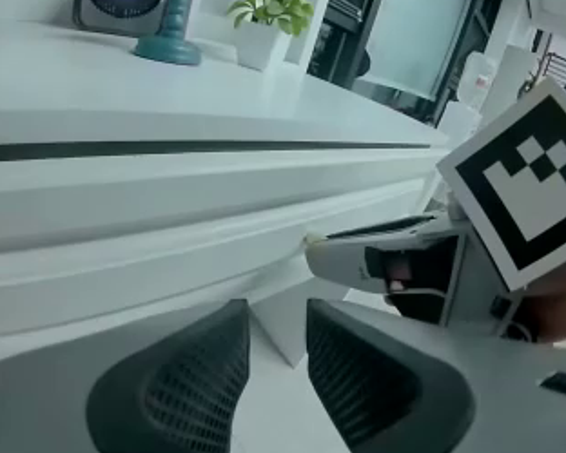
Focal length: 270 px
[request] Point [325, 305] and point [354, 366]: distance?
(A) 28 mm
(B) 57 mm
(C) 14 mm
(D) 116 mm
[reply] A
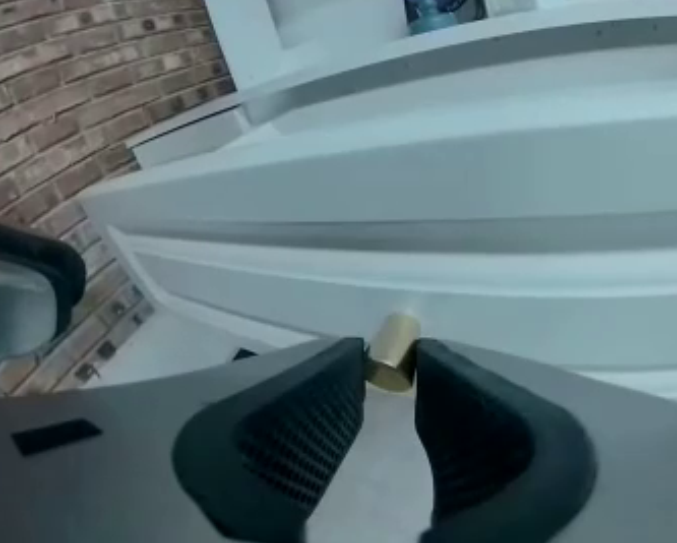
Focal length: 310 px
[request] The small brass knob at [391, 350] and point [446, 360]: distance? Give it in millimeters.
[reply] 26 mm
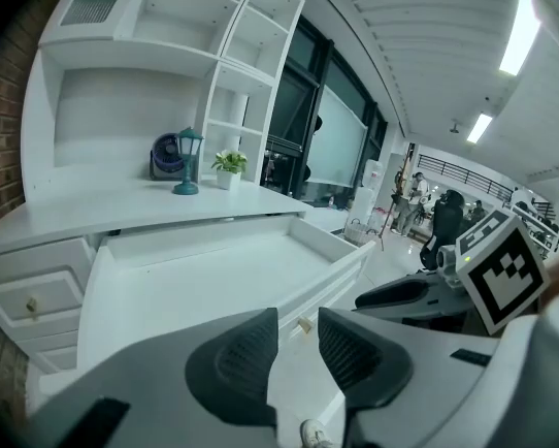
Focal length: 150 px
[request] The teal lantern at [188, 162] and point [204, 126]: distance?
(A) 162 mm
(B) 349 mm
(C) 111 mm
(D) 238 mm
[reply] D
